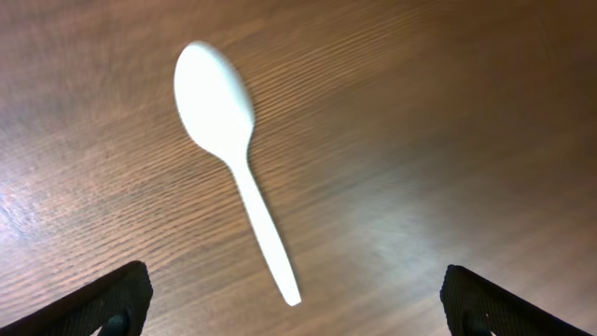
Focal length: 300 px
Query: how far between the surface at [37, 88] and the surface at [256, 144]
(in centimeters) Number only.
Result: 11.5
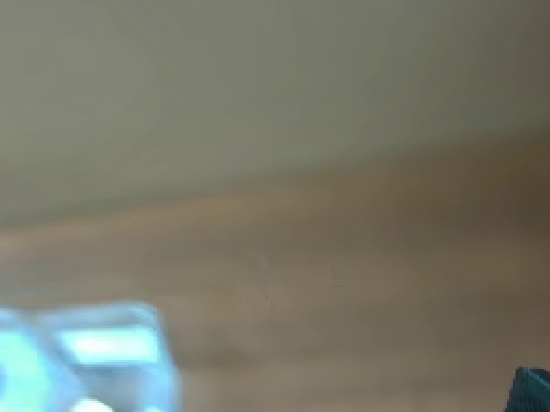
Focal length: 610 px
Query: how far between the surface at [405, 370] and the surface at [314, 116]
(in centimeters) Number only.
Result: 28.2
